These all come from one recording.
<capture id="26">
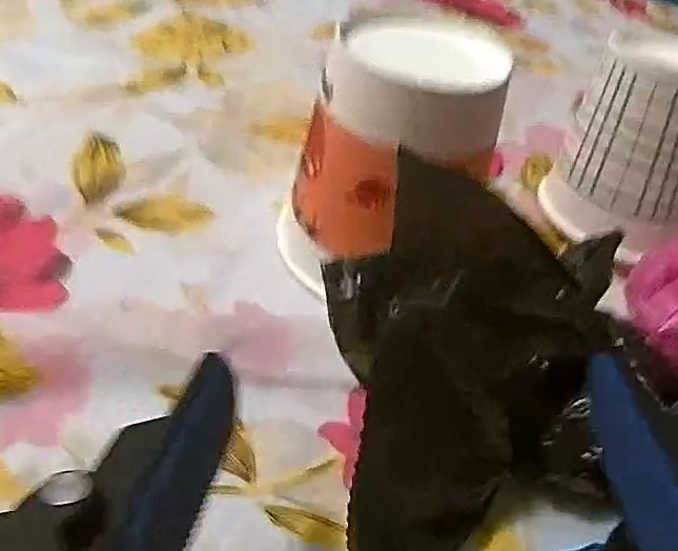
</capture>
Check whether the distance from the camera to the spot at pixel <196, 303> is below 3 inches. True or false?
False.
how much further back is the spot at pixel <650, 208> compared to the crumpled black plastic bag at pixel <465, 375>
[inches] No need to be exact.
4 inches.
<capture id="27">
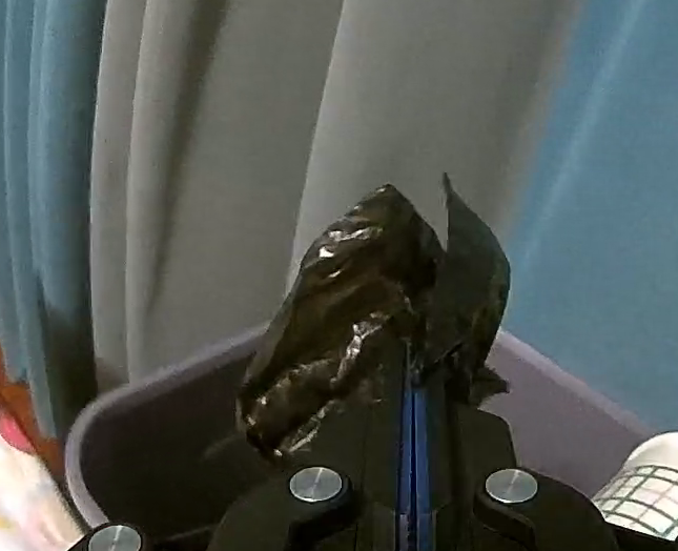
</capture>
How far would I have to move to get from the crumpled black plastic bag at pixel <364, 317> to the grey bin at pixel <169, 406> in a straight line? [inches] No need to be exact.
7 inches.
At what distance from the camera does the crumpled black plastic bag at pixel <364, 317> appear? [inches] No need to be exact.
5 inches.
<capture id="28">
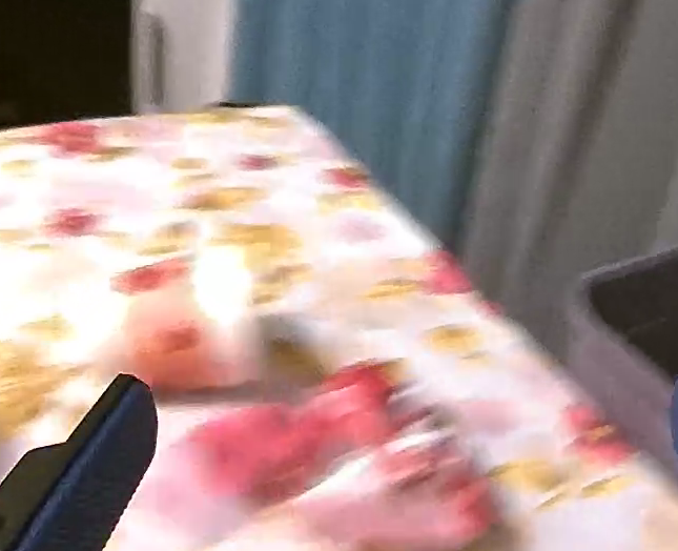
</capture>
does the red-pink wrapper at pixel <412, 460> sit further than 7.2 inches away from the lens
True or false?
True.
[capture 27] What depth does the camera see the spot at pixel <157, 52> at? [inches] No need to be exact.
13 inches.
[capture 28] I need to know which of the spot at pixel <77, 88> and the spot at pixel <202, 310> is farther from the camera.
The spot at pixel <77, 88>.
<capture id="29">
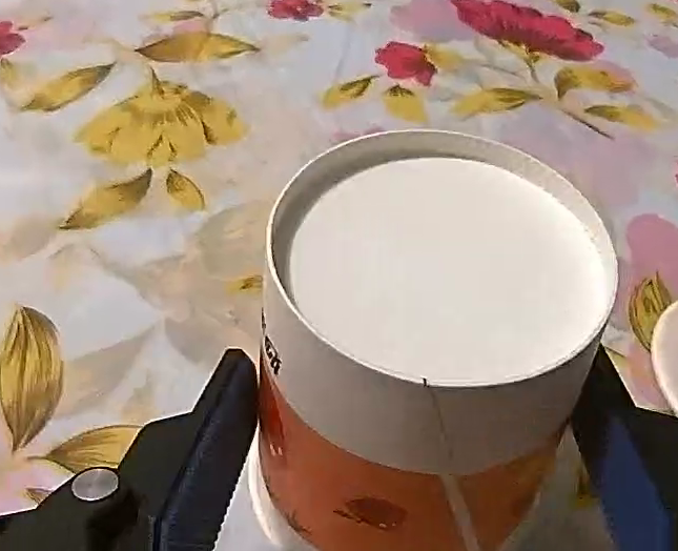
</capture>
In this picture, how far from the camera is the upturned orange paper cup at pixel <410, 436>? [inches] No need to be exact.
3 inches.
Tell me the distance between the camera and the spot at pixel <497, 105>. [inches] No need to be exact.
10 inches.
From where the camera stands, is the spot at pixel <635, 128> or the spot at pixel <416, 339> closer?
The spot at pixel <416, 339>.
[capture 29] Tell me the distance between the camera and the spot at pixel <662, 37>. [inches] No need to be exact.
13 inches.
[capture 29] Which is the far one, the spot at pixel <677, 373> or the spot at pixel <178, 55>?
The spot at pixel <178, 55>.
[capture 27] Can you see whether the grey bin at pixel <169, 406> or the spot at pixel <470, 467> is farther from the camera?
The grey bin at pixel <169, 406>.
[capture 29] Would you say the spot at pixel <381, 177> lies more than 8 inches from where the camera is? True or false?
False.
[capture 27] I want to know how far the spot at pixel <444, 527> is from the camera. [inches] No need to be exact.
3 inches.
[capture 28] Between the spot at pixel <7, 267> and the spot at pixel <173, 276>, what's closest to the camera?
The spot at pixel <173, 276>.
